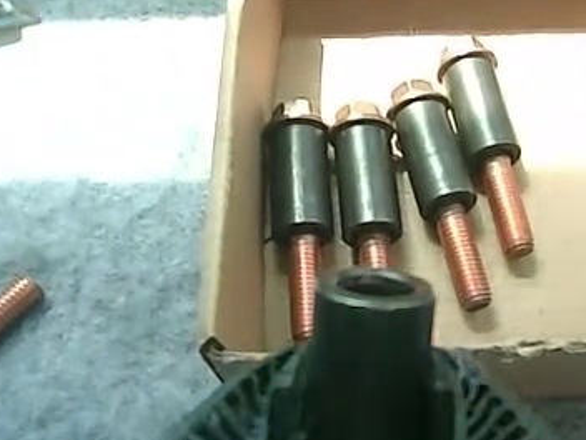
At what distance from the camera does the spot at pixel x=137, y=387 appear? 21.2 cm
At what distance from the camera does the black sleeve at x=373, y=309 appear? 11.4 cm
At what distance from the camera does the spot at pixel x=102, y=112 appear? 26.1 cm
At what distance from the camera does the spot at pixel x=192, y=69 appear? 26.8 cm
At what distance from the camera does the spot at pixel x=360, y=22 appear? 27.1 cm
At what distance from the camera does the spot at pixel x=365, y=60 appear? 26.2 cm
